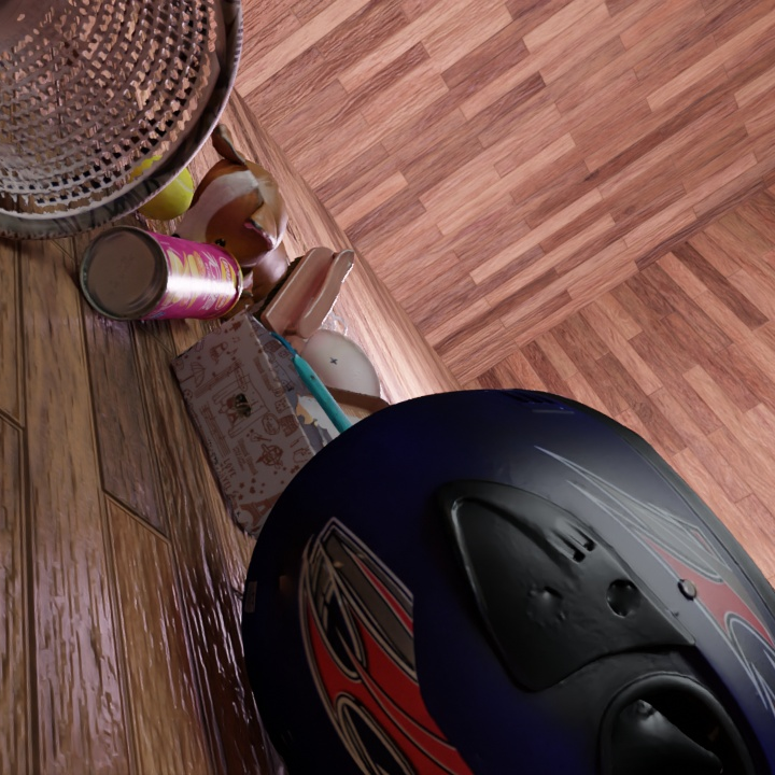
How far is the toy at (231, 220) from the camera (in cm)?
97.5
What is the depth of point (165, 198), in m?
0.967
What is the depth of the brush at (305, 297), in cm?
106.5
